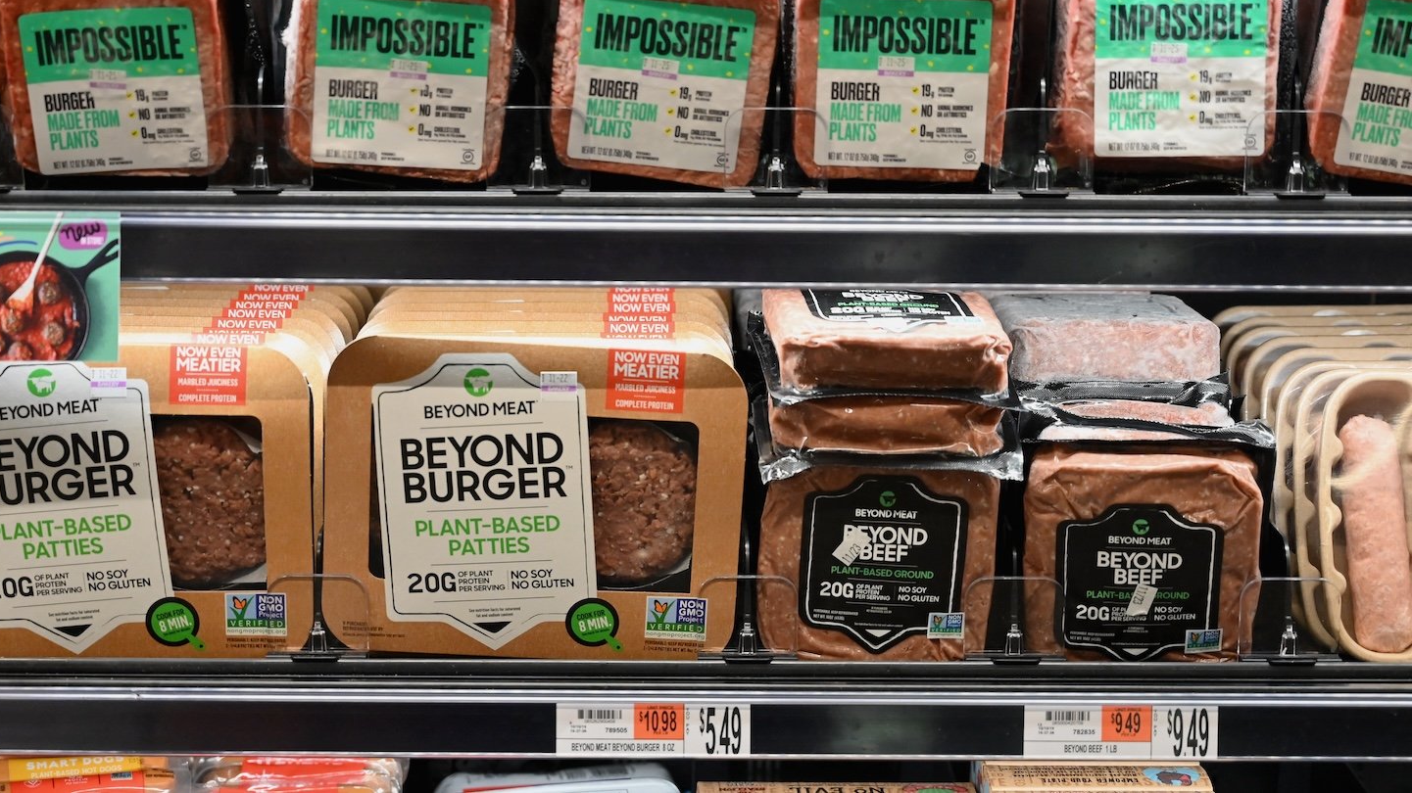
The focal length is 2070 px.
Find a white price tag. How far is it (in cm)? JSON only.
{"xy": [1119, 732], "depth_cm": 107.0}
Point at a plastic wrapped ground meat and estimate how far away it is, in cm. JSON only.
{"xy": [887, 339], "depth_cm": 105.2}
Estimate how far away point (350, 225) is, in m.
1.00
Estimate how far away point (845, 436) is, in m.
1.07
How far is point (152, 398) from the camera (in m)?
1.08
